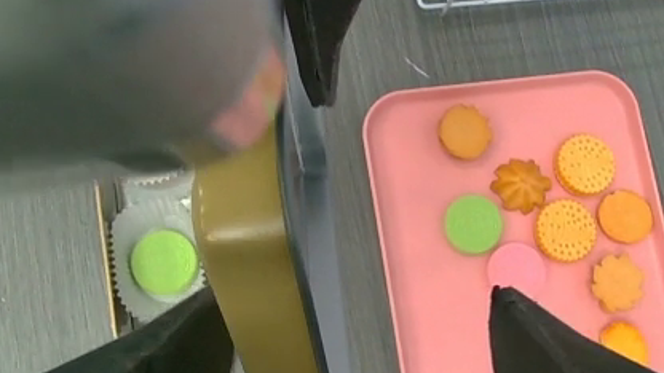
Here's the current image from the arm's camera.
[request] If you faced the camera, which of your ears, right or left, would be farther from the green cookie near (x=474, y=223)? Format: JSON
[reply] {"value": "right"}
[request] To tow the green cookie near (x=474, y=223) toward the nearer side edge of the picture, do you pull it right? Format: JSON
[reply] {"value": "yes"}
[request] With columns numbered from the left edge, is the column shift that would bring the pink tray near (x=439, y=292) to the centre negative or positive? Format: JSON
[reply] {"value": "negative"}
